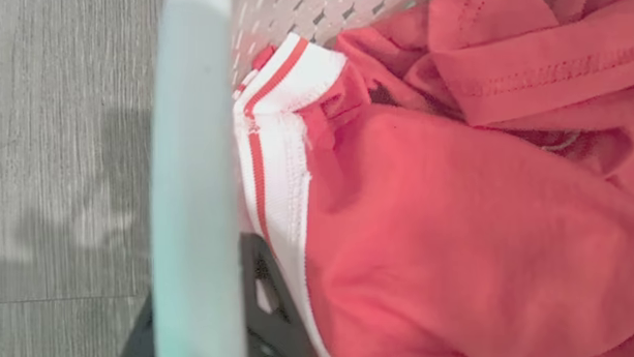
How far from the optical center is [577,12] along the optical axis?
17.9 cm

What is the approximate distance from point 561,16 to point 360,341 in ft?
0.415

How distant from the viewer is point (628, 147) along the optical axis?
17.7 centimetres

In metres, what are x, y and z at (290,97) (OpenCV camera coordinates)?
(-0.009, -0.026, 0.163)

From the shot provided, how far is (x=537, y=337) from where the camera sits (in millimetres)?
170

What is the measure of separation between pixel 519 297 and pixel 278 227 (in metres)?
0.082

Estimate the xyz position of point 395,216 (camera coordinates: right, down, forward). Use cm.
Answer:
(2.4, 1.2, 16.2)

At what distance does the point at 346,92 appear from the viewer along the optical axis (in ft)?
0.574

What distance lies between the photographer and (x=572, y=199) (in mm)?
171

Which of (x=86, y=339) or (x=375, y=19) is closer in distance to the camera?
(x=375, y=19)

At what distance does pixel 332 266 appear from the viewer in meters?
0.151

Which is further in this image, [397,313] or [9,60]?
[9,60]

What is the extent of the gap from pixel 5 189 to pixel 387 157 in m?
0.194

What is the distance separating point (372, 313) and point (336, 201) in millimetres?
36

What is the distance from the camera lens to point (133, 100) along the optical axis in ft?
0.849

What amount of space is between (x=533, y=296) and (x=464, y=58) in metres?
0.077

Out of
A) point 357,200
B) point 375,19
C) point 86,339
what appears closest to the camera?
point 357,200

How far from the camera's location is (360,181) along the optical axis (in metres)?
0.161

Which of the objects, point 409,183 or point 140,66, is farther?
point 140,66

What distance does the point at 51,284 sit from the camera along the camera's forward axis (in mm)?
238

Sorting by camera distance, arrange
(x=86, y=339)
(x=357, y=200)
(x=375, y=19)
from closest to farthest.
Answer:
1. (x=357, y=200)
2. (x=375, y=19)
3. (x=86, y=339)

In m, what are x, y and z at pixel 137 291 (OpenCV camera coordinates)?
(-0.093, 0.059, 0.250)

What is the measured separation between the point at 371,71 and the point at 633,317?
11.3 centimetres
